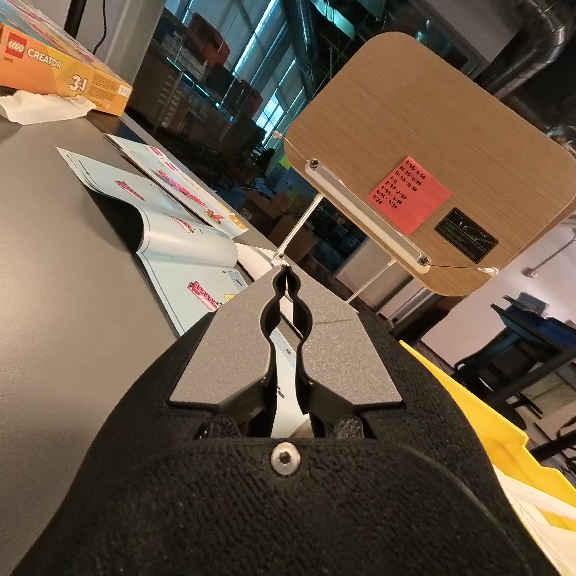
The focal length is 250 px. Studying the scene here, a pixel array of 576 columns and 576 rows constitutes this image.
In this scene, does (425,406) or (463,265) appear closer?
(425,406)

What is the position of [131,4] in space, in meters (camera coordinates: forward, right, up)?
(2.323, -1.476, 2.680)

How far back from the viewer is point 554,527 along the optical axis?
0.497 feet

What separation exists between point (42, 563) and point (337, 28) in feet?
18.137

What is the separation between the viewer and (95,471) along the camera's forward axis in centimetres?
5.2

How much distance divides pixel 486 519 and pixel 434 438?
0.015 m

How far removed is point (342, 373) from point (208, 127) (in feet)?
15.265

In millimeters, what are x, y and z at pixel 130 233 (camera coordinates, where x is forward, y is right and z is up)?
(239, -153, 53)

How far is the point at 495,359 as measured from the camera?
206.5 cm

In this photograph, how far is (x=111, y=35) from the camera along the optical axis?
7.579 ft

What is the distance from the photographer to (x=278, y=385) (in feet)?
0.715

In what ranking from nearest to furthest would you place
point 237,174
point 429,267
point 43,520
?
1. point 43,520
2. point 429,267
3. point 237,174

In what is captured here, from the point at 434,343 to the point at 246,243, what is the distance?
507.9 cm

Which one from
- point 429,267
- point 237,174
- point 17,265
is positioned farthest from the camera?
point 237,174

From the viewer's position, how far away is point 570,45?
6.743ft

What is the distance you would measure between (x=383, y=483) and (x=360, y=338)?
0.043 meters

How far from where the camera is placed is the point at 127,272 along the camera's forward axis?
200 millimetres

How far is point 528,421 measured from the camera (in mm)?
3569

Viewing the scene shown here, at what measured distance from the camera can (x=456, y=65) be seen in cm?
282.0

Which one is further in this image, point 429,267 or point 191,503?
point 429,267

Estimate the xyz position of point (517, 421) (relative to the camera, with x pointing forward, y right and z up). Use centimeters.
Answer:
(201.0, 188.6, -109.8)

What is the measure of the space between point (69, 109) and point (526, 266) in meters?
5.638

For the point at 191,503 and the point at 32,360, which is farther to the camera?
the point at 32,360
